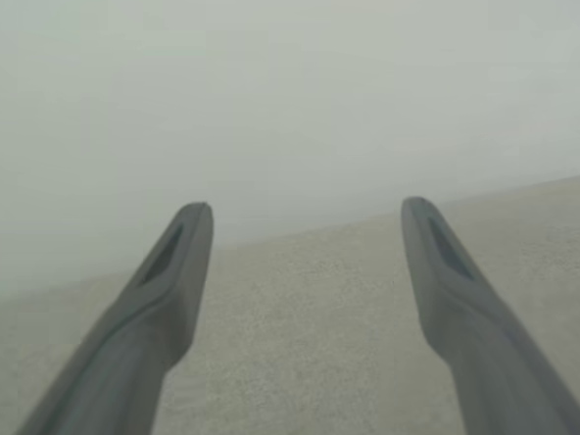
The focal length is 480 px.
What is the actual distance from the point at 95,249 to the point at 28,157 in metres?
0.119

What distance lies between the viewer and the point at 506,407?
6.3 centimetres

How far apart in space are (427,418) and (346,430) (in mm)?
42

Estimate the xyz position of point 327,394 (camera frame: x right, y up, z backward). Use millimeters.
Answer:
(21, -95, -267)

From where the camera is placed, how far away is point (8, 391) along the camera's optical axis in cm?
28.6

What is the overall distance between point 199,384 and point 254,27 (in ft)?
1.162

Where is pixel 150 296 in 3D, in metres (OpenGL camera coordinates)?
(-0.022, -0.012, -0.080)

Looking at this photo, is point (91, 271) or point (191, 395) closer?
point (191, 395)

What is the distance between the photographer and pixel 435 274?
0.272 feet

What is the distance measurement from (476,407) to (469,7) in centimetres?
59.1

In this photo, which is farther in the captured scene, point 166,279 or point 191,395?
point 191,395

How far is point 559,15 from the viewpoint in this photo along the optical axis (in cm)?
60.1

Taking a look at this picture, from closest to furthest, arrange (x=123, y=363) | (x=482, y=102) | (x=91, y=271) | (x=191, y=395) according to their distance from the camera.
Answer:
1. (x=123, y=363)
2. (x=191, y=395)
3. (x=91, y=271)
4. (x=482, y=102)

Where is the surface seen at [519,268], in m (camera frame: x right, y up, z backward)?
(0.175, -0.039, -0.357)

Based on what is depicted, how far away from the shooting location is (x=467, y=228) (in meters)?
0.420

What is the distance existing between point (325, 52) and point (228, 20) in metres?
0.112

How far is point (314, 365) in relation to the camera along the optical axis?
0.937 feet

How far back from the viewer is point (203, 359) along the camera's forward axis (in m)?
0.296

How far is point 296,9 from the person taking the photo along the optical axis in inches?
19.25

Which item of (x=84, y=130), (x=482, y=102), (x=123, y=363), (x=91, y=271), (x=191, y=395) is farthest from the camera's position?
(x=482, y=102)

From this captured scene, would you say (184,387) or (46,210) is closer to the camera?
(184,387)

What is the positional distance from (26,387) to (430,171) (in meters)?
0.518

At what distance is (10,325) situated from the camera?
1.135ft
